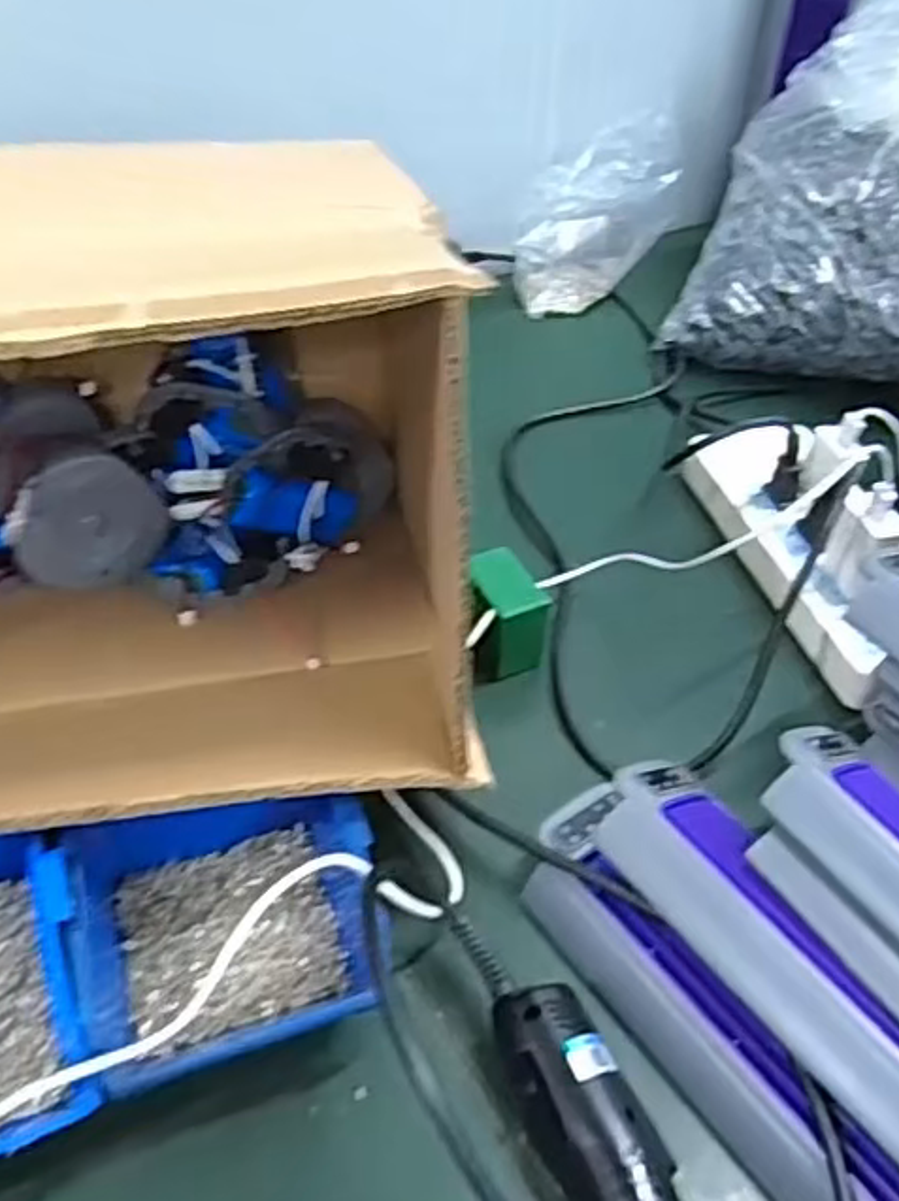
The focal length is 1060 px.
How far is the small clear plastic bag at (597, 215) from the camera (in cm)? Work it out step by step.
Opposite edges: (675, 126), (519, 302)
True size ≈ 20.9 cm
Size in pixels = sqrt((675 - 519)^2 + (302 - 126)^2) = 235 px
Distance = focal length * true size / size in pixels = 1060 * 20.9 / 235 = 94.3 cm
